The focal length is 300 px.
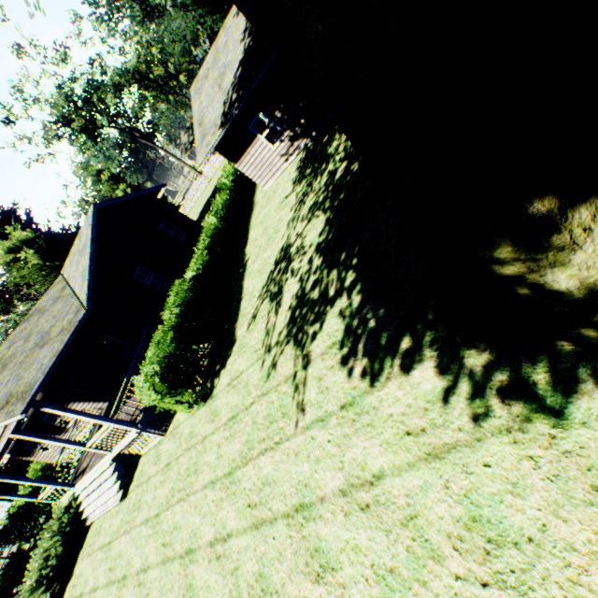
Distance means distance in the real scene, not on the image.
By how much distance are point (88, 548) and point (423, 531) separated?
1558 cm

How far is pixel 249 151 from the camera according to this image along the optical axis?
15.4 meters

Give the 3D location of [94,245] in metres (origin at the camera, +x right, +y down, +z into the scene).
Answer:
(-9.59, -2.52, 14.04)

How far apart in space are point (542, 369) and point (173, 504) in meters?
9.83

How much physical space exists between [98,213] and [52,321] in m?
6.45

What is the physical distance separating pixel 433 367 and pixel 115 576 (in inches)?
475

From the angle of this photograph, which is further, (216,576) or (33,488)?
(33,488)

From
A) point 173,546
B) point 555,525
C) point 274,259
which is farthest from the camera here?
point 274,259

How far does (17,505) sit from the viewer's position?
22.6 metres

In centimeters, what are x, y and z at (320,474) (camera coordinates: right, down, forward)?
(38, 306, 523)

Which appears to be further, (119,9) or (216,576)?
(119,9)

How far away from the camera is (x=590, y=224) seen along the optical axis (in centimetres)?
223

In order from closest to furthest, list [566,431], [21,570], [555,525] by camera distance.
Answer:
[555,525]
[566,431]
[21,570]

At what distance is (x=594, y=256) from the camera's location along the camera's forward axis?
238cm

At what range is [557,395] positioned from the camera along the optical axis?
3.29 m

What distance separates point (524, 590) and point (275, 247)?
424 inches

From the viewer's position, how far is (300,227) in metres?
10.9

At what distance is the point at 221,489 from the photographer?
7.25 m

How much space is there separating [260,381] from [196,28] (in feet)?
184

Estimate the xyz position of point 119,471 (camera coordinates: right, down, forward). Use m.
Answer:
(-7.39, 7.09, 12.29)

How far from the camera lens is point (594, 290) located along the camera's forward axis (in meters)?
2.57

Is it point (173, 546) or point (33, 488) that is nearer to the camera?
point (173, 546)

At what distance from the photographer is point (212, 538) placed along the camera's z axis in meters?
6.67
